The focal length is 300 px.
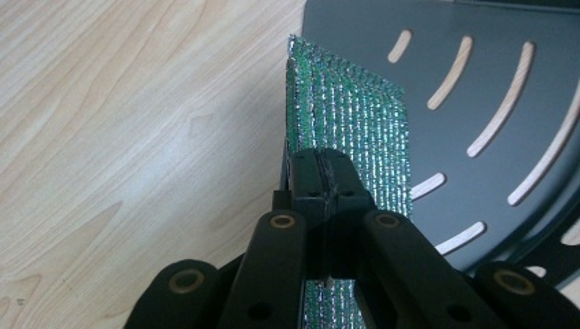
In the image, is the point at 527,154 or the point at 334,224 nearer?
the point at 334,224

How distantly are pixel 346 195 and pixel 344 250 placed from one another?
15 mm

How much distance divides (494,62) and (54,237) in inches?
12.55

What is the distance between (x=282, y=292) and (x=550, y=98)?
0.766ft

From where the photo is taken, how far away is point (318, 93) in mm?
126

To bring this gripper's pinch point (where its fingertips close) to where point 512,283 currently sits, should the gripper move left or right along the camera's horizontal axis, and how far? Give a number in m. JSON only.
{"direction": "right", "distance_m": 0.034}

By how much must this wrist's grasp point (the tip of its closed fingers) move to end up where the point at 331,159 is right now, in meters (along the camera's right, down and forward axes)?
(0.004, -0.004, -0.009)

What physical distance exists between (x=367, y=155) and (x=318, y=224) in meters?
0.073

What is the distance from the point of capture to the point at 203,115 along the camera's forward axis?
0.658 feet

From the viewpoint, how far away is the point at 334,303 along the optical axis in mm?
104

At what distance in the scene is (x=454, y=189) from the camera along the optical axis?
0.193m

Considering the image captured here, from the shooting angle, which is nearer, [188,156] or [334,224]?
[334,224]

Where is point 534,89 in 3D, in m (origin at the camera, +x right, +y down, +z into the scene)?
(0.162, -0.050, 0.195)

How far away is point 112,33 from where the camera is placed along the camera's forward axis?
0.672ft

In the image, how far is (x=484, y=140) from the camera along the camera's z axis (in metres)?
0.194

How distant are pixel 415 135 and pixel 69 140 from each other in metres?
0.234

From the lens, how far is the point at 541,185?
0.191 metres

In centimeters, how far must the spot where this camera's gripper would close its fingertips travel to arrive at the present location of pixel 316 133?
1.9

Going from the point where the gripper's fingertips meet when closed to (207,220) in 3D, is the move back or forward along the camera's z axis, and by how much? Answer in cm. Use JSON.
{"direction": "forward", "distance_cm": 8.6}

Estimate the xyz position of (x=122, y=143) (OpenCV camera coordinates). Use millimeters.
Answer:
(-114, -15, 201)

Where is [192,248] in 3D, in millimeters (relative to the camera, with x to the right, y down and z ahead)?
(-65, 56, 197)

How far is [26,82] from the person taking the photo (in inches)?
8.06

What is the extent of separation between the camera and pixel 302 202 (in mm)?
80

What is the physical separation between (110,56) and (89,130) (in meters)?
0.053

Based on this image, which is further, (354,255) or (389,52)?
(389,52)
